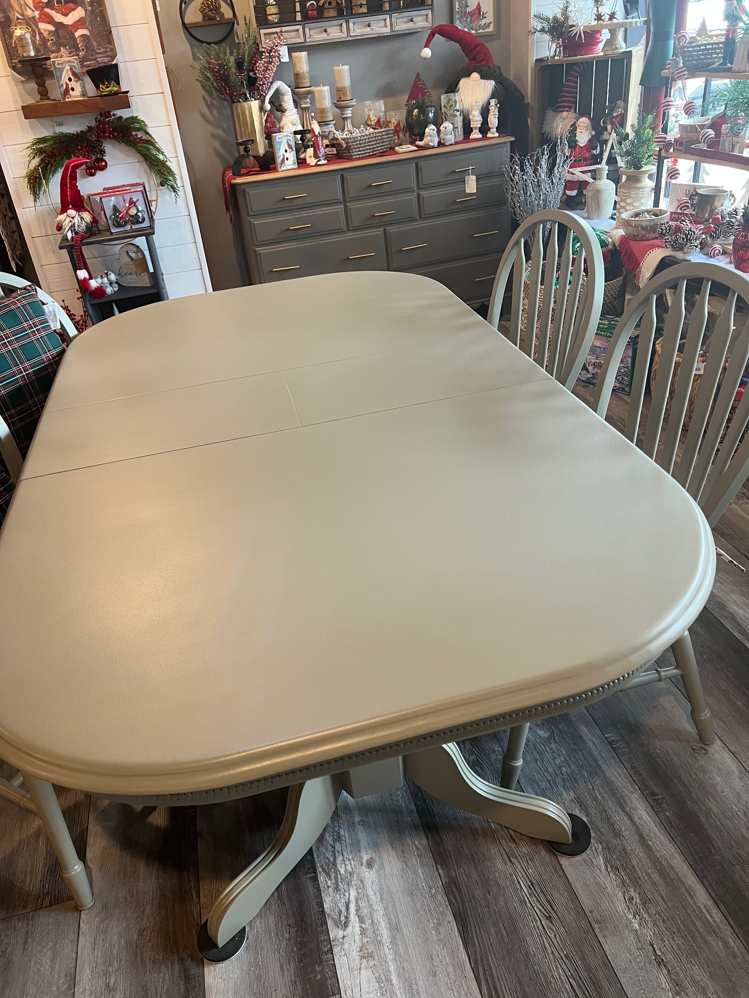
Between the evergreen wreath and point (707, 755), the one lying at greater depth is the evergreen wreath.
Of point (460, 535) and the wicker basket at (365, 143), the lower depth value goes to point (460, 535).
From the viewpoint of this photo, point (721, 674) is 9.7 feet away.
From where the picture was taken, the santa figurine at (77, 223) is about 14.3 feet away.
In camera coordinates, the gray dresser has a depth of 16.1 feet.
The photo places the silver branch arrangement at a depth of 15.7 feet.
